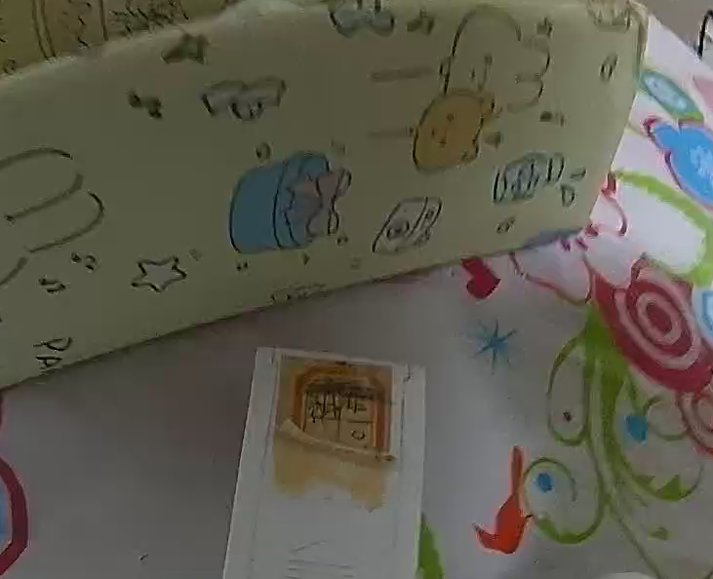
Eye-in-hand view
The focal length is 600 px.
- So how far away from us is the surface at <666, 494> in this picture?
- In this image, the depth of the surface at <666, 494> is roughly 166 mm.
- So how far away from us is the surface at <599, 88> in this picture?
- In this image, the depth of the surface at <599, 88> is roughly 144 mm.
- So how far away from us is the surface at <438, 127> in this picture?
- In this image, the depth of the surface at <438, 127> is roughly 137 mm.
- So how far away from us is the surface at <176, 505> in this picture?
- In this image, the depth of the surface at <176, 505> is roughly 142 mm.
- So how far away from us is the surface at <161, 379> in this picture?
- In this image, the depth of the surface at <161, 379> is roughly 162 mm.
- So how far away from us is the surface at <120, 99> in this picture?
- In this image, the depth of the surface at <120, 99> is roughly 99 mm.
